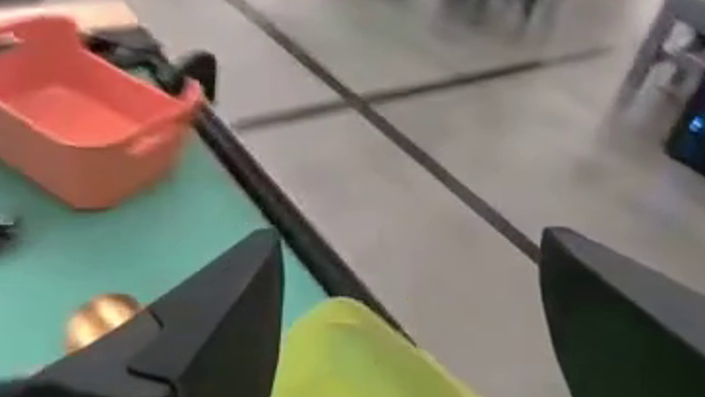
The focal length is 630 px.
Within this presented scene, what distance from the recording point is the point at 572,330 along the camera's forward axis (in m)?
0.10

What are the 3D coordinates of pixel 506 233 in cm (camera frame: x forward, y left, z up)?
(204.0, -49.6, -10.9)

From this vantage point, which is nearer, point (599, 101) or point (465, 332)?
point (465, 332)

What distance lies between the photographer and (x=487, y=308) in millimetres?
1745

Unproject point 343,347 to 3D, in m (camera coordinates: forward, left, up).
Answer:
(0.427, 0.006, -0.098)

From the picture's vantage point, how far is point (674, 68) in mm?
3325

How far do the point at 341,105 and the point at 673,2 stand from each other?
1705mm

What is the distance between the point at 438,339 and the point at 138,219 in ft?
3.97

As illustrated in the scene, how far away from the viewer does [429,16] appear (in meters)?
3.47

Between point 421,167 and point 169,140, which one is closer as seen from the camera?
point 169,140

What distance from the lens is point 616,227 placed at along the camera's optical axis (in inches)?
86.14

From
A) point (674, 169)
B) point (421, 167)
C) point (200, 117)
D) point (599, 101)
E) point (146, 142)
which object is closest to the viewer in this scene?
point (146, 142)

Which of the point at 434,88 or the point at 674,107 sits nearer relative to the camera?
the point at 434,88

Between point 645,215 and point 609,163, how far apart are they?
1.062 feet

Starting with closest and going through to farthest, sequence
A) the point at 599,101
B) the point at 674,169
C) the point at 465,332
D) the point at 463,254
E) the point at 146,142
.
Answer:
the point at 146,142, the point at 465,332, the point at 463,254, the point at 674,169, the point at 599,101

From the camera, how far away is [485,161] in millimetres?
2354

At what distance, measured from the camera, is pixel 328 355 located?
0.43 metres

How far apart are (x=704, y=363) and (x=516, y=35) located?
3.67 meters

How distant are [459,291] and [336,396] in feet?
4.57

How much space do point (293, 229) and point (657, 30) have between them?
3.00 meters

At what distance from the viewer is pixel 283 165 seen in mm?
2063

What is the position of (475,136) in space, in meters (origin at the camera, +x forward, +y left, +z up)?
(2.490, -0.489, 0.249)

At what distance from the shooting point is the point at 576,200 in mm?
2281
